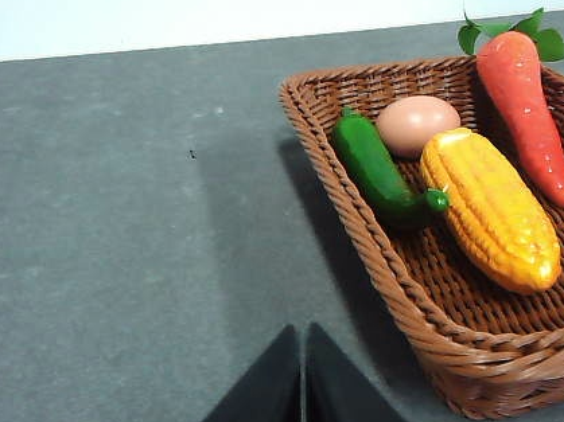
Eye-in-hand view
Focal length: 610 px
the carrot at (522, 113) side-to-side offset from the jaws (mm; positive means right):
+143
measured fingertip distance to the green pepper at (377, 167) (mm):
256
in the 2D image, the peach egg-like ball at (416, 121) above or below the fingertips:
above
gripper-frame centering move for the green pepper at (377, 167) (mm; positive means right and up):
[+44, -43]
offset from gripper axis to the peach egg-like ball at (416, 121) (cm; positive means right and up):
[+7.5, -2.7]
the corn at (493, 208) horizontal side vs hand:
right
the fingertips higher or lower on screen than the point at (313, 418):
higher
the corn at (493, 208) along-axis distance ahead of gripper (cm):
17.1
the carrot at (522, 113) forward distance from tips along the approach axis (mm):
291
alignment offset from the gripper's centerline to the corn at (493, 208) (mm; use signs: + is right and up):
[+91, -40]
